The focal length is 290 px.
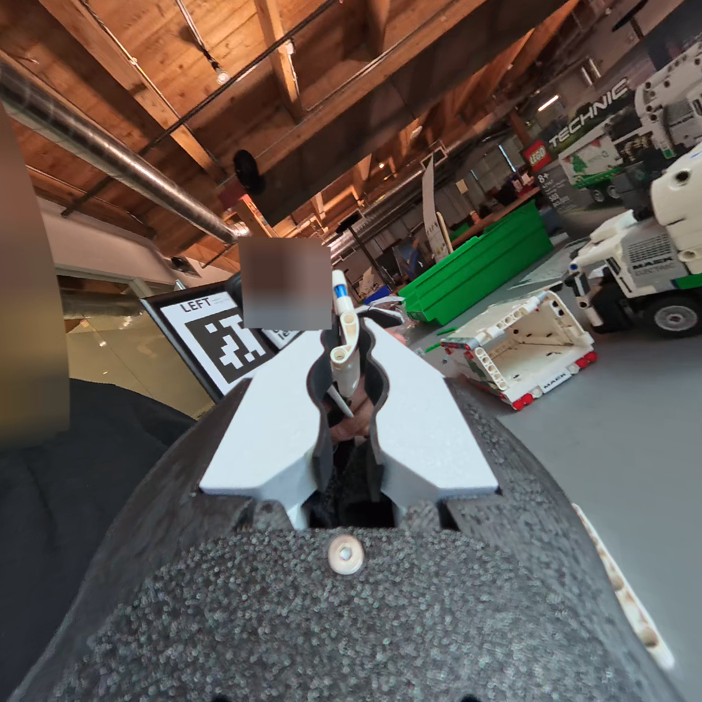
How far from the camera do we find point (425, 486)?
64 mm

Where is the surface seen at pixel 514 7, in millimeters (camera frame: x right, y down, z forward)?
(2099, -4407, 3779)

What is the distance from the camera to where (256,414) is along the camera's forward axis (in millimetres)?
82

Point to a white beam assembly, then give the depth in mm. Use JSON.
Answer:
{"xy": [349, 333], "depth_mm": 130}

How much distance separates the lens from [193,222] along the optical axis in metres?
3.216

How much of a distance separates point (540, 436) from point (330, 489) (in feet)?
0.553

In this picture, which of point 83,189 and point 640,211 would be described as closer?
point 640,211

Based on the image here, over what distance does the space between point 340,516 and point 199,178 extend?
15.502 ft

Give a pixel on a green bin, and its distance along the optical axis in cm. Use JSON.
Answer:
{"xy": [482, 262], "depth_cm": 57.7}

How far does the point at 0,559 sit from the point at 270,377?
234 mm

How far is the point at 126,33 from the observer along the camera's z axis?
2174 millimetres

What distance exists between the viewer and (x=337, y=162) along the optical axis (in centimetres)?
399.4

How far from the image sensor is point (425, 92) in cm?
389.0

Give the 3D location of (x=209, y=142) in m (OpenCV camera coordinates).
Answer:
(-1.685, -2.481, 3.503)

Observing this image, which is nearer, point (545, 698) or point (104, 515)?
point (545, 698)

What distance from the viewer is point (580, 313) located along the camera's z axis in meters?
0.299

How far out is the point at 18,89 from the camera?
140.5cm

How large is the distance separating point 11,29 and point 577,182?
3.265m

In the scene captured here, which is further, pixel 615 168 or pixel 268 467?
pixel 615 168
